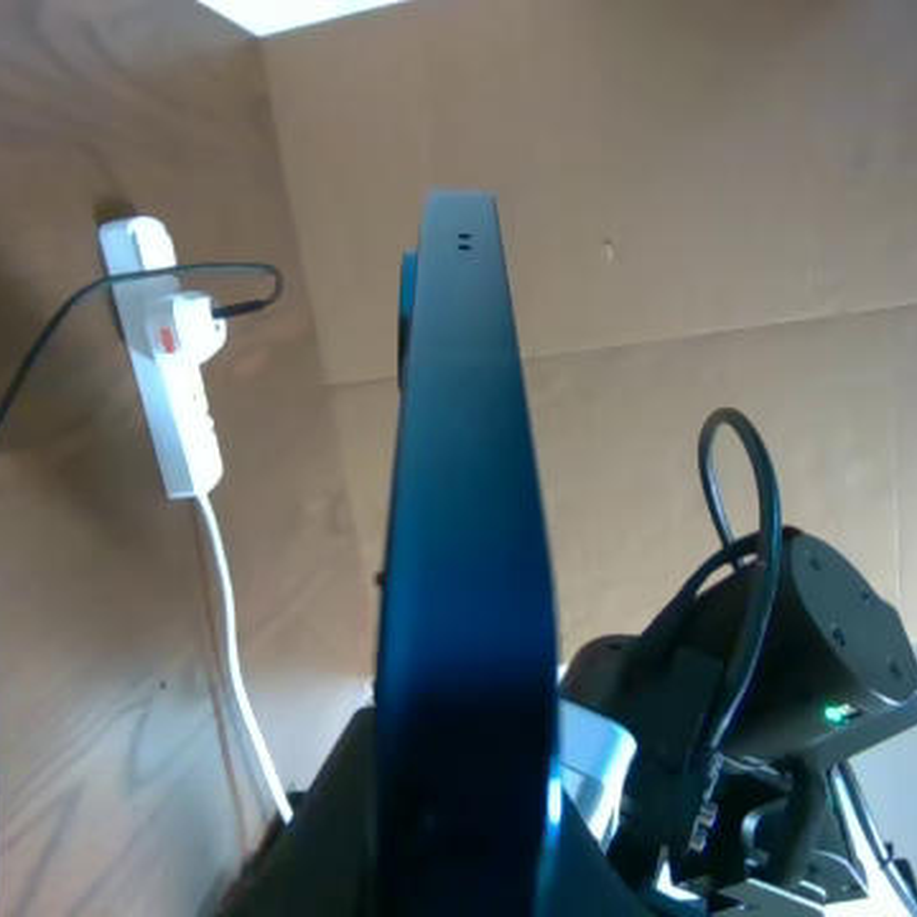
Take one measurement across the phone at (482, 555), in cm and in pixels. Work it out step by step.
True size: about 1.3 cm
Endpoints: (385, 555), (548, 555)
Size in the image = 548 - 385 = 163 px
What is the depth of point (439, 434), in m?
0.080
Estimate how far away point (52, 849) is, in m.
0.454
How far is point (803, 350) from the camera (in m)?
0.914
